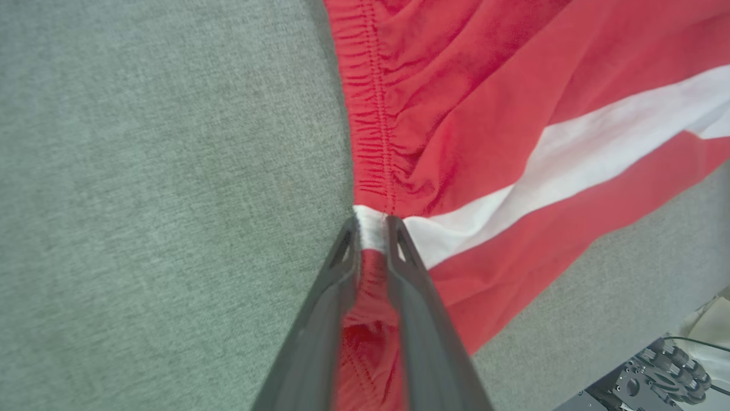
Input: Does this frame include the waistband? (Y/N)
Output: Y
